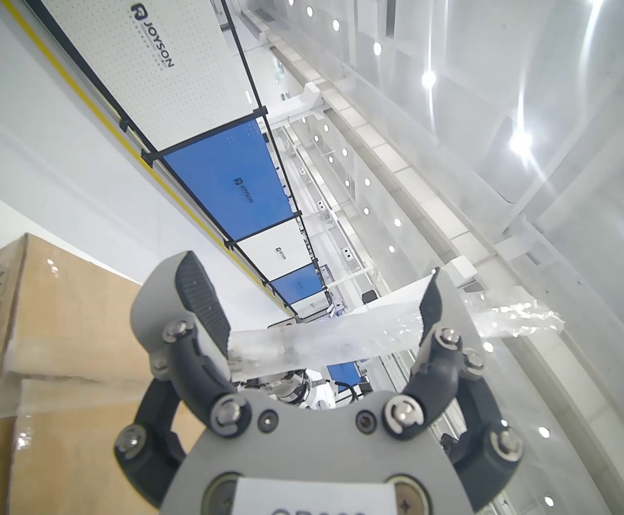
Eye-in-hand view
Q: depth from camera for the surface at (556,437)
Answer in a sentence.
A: It's roughly 3.90 m from the lens.
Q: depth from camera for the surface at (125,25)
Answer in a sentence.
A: It's roughly 1.35 m from the lens.
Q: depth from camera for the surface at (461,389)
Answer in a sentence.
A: It's roughly 0.08 m from the lens.
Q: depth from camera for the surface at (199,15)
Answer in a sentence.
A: It's roughly 1.45 m from the lens.
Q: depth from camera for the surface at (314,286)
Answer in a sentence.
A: It's roughly 5.19 m from the lens.
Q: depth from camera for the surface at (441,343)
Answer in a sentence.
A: It's roughly 0.08 m from the lens.
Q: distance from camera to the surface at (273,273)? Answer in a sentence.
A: It's roughly 4.25 m from the lens.
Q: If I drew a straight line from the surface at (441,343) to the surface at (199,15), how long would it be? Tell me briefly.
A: ~2.32 m
